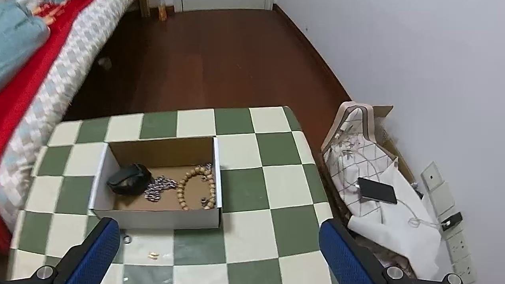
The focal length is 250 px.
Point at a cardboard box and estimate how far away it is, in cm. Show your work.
Pixel: (171, 157)
Edge pixels: (153, 139), (156, 229)
Apparent span = √((156 - 153)² + (229 - 139)²) = 90 px
Real span ≈ 13.9 cm
Depth = focal length · real span / apparent span = 250 · 13.9 / 90 = 38.6 cm
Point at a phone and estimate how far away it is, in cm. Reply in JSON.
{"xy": [371, 190], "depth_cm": 65.7}
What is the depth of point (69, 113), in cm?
116.8
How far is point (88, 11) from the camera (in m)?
0.94
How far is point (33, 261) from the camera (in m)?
0.30
